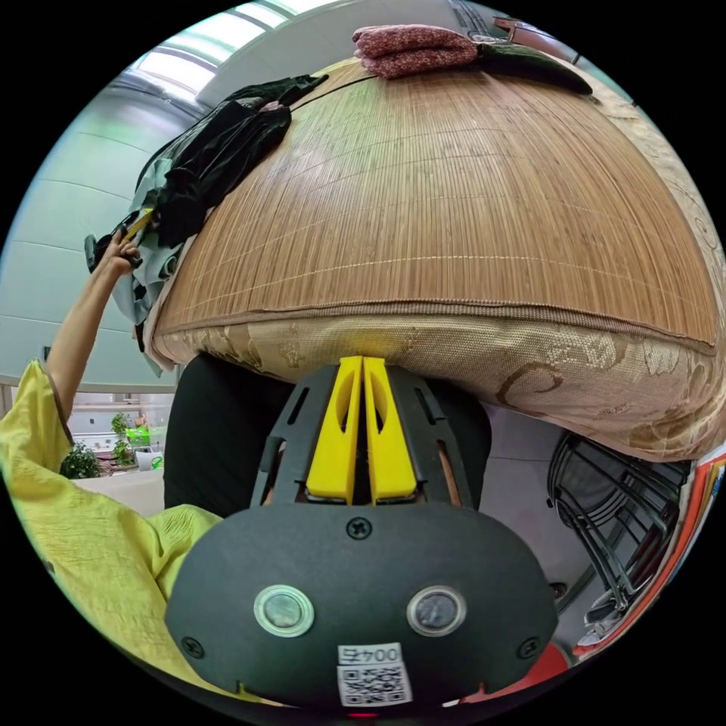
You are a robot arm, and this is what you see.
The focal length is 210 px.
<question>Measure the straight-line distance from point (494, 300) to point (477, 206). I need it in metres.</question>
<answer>about 0.118 metres</answer>
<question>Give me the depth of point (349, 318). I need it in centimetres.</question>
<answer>about 23.6 centimetres</answer>
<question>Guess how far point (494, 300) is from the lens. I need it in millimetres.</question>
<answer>about 168 millimetres</answer>
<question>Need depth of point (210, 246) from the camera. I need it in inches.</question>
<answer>about 18.1 inches</answer>
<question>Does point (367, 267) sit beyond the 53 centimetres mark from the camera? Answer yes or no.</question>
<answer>no</answer>
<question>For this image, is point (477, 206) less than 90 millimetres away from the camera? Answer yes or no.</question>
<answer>no</answer>
